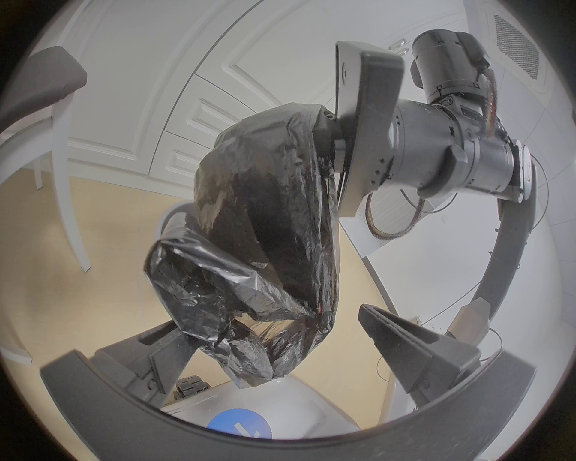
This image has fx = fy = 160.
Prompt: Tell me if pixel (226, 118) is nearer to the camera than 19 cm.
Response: no

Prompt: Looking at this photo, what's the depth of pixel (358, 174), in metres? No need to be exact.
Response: 0.08 m

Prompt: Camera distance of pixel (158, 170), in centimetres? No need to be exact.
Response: 42 cm

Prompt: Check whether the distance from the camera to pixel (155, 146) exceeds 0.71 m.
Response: no

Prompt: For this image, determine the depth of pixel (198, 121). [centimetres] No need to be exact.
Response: 36 cm

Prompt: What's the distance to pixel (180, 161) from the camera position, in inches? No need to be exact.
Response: 17 in

